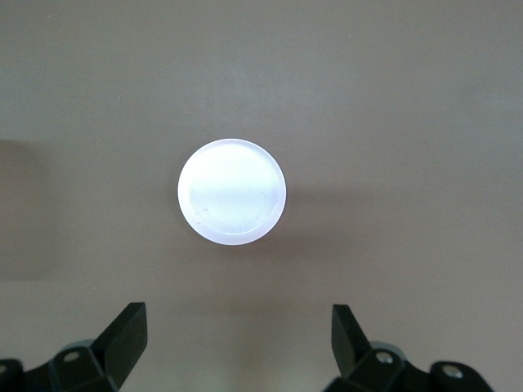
<question>from the fingertips, is the pink plate at (233, 192) under 800 mm away</question>
<answer>yes</answer>
